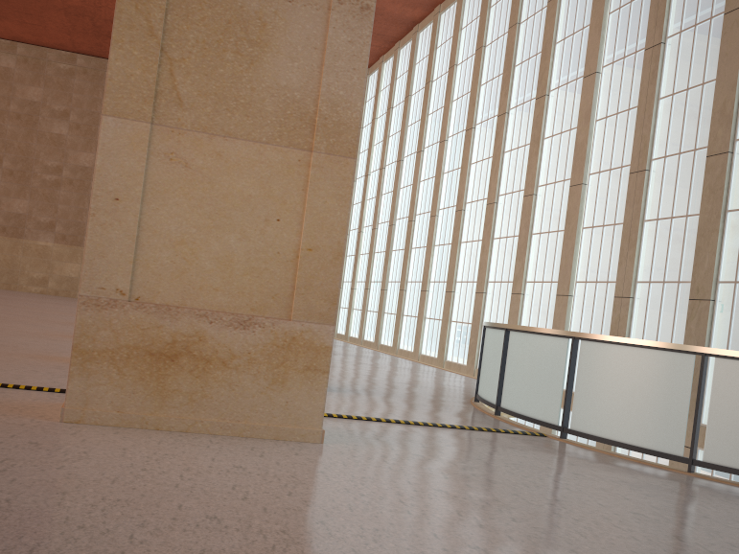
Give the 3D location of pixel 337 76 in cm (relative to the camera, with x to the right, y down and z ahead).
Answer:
(-39, -245, 1043)

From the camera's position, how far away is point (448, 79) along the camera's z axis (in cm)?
4009

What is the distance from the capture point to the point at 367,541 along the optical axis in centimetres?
619

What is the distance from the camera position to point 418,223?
41912 mm

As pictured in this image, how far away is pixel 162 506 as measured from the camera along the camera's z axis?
6.42 m

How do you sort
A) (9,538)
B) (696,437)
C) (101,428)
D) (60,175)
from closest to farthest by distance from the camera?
(9,538)
(101,428)
(696,437)
(60,175)

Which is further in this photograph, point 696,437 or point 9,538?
point 696,437

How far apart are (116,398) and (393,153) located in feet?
128

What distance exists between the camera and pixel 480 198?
34.7m

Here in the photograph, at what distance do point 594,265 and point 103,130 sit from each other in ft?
60.9

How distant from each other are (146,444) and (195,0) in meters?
5.13

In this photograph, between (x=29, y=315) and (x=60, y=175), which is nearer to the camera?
(x=29, y=315)

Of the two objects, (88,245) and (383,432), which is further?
(383,432)

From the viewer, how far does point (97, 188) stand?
9653 millimetres

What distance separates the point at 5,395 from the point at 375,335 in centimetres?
3541

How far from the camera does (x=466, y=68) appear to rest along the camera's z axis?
1507 inches

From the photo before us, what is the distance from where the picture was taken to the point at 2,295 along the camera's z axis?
4716 cm

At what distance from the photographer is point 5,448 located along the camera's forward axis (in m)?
7.78

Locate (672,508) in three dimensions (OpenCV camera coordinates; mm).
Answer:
(3224, 2465, 8994)

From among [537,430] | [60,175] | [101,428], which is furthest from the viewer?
[60,175]

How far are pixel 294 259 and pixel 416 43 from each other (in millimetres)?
37863

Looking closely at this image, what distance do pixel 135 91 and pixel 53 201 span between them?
178 ft

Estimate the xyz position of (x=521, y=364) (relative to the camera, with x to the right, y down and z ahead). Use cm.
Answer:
(273, 158, 1522)
